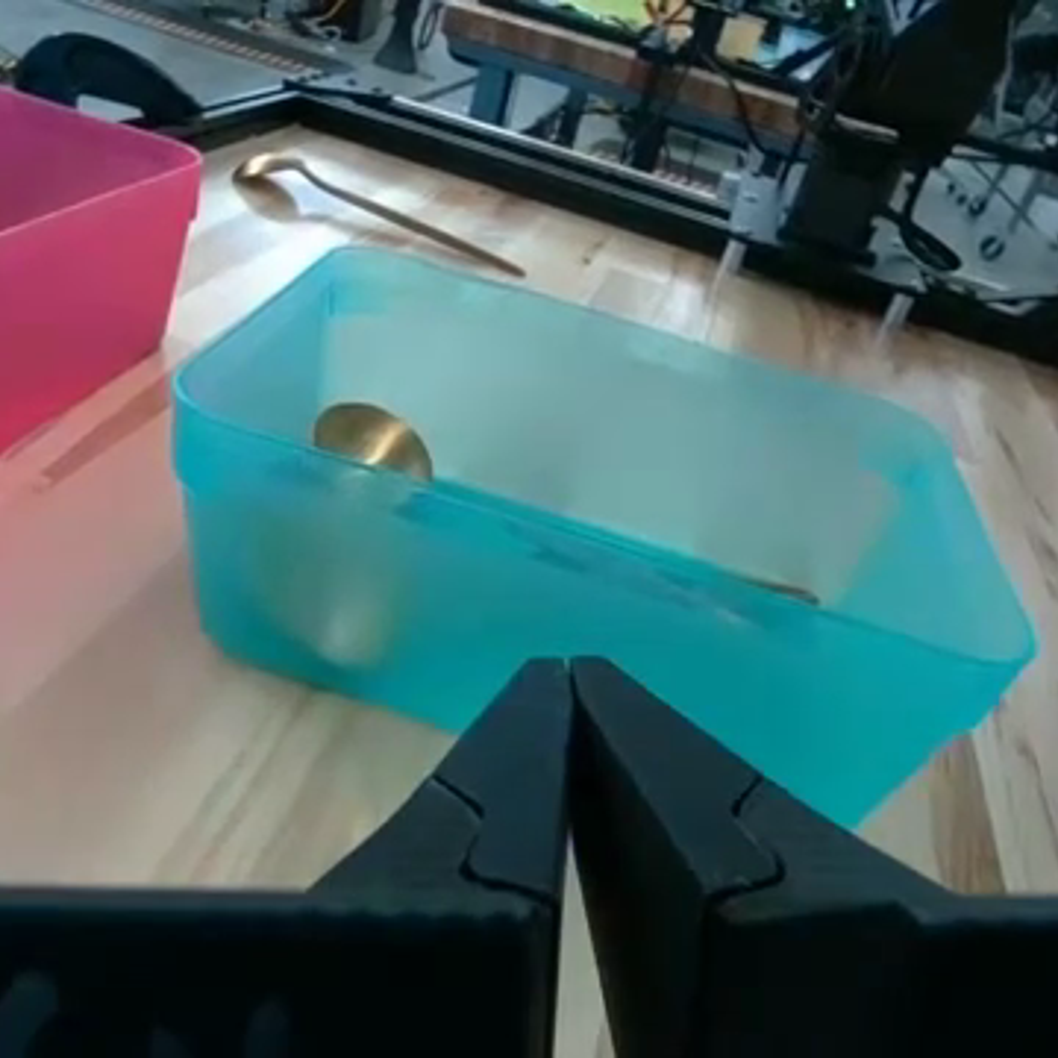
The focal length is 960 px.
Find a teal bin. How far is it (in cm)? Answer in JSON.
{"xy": [601, 559], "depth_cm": 18.5}
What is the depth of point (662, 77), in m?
1.513
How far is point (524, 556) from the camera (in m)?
0.188
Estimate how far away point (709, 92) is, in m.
1.509
